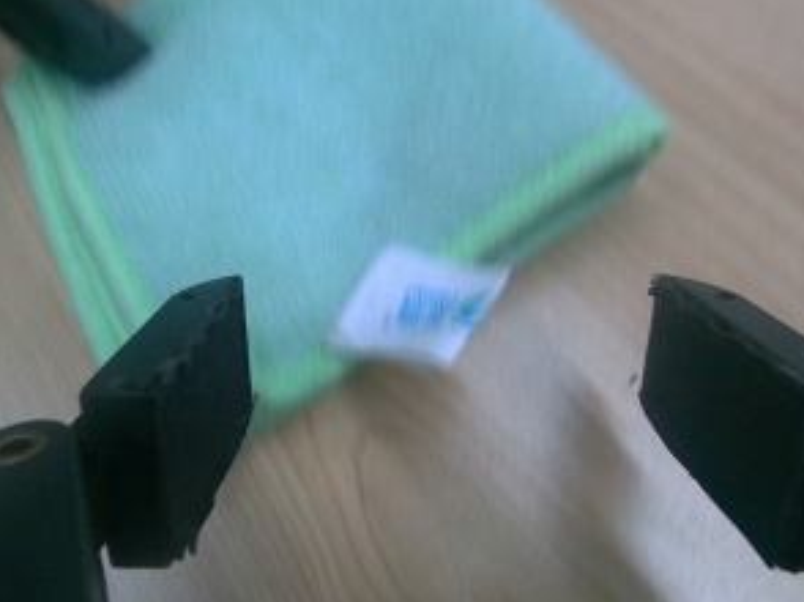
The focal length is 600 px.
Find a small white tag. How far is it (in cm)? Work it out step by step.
Position in the image: (422, 299)
Edge pixels: (354, 295), (479, 322)
Size in the image = sqrt((479 - 354)^2 + (322 - 295)^2) = 128 px
True size: about 2.8 cm
Depth = focal length * true size / size in the image = 600 * 2.8 / 128 = 13.1 cm
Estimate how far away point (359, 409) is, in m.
0.126
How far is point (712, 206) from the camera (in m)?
0.141
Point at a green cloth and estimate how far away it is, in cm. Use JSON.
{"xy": [370, 105], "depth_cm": 14.8}
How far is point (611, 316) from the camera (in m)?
0.131
